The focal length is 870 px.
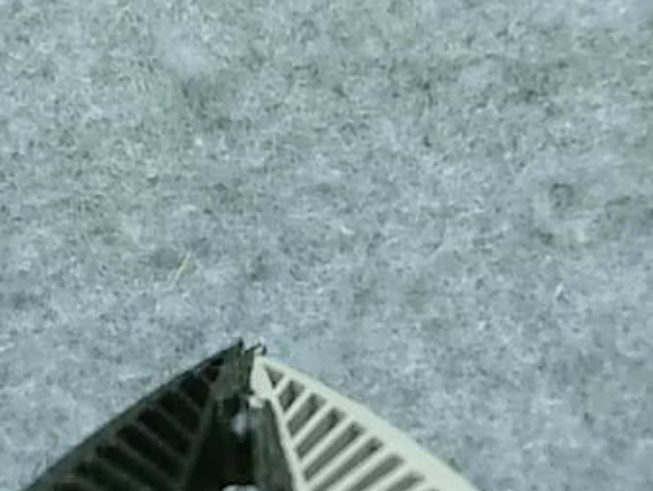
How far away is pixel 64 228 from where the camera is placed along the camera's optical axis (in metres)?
0.15

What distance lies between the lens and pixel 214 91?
0.476 ft

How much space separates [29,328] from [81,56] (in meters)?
0.05

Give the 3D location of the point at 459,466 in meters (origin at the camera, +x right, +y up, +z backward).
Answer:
(0.020, -0.034, -0.135)

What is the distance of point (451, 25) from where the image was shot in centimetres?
14.1

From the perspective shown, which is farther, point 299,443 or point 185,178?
point 185,178

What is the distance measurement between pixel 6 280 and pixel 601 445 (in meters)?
0.10

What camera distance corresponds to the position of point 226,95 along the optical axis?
0.474 ft

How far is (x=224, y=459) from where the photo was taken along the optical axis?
11.6cm

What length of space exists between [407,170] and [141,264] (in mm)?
47

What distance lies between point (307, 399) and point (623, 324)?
0.173 ft

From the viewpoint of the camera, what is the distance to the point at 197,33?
5.76 inches

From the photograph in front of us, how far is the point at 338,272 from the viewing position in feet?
0.46

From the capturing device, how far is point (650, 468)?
0.431 ft

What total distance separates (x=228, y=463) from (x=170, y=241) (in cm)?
4.2

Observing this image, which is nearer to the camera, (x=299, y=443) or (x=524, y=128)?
(x=299, y=443)

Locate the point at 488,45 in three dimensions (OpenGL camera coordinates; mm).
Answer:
(26, 32, -140)

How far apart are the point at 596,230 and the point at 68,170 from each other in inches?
3.42

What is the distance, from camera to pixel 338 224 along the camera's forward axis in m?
0.14

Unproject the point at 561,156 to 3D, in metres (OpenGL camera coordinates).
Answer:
(0.036, 0.014, -0.137)
